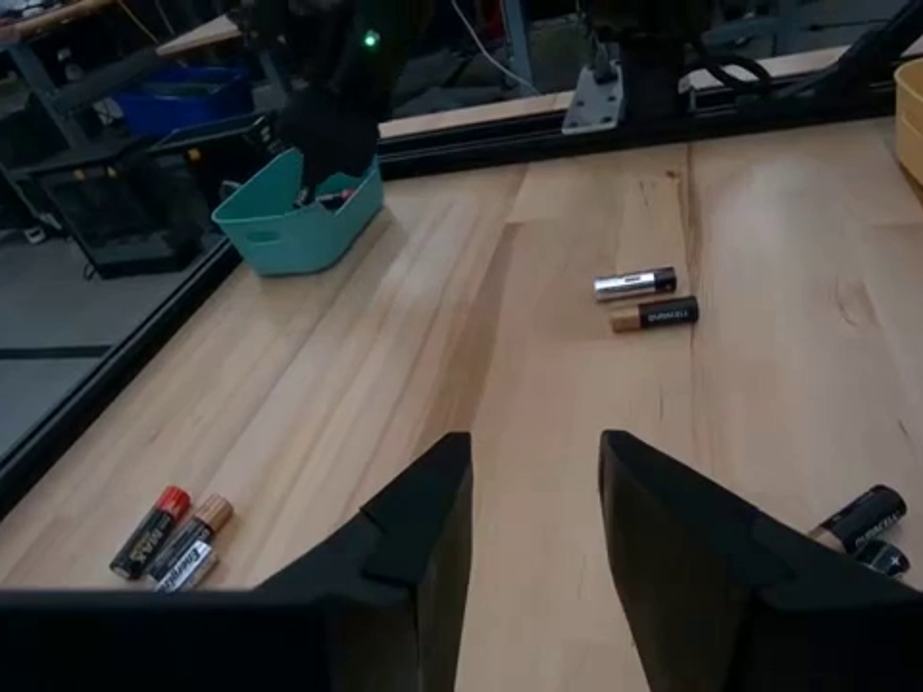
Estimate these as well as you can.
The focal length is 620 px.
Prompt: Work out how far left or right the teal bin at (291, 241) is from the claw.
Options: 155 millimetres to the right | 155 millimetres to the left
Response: 155 millimetres to the left

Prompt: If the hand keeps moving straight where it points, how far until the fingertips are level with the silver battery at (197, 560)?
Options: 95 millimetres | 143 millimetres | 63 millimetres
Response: 143 millimetres

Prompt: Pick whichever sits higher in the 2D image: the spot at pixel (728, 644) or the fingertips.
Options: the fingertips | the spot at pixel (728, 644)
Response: the fingertips

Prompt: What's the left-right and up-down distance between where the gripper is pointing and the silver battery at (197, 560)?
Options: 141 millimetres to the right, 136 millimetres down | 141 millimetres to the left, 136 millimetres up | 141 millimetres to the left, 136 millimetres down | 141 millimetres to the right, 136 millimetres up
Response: 141 millimetres to the left, 136 millimetres down

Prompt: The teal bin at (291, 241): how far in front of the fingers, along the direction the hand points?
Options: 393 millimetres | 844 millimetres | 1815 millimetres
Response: 393 millimetres

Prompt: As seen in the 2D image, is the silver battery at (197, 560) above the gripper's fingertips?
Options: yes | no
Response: no

